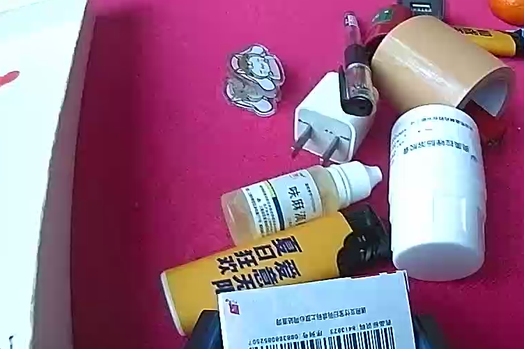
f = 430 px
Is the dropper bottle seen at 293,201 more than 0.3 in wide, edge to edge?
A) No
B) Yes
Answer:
B
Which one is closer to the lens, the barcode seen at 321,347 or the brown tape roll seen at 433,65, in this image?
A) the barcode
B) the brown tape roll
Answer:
A
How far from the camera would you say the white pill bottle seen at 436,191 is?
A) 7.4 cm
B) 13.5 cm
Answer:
B
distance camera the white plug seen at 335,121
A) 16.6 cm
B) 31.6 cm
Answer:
A
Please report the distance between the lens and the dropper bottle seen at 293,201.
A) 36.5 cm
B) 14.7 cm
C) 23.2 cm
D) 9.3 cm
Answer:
B
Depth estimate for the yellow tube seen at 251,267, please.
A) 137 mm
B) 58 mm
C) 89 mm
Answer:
A
